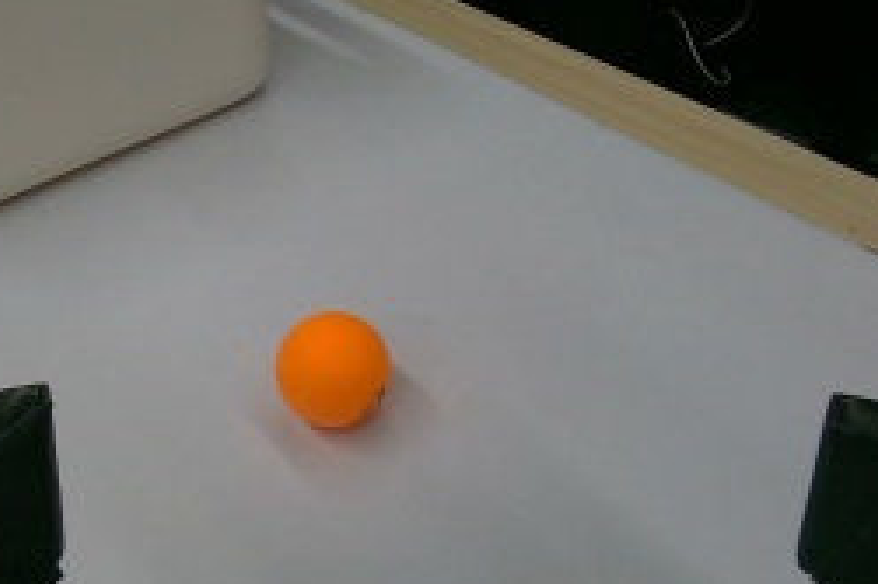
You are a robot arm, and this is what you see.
(1) How wide should I open the fingers to get around the small orange ball? (Unit: mm) No need to be exact.
Solution: 37
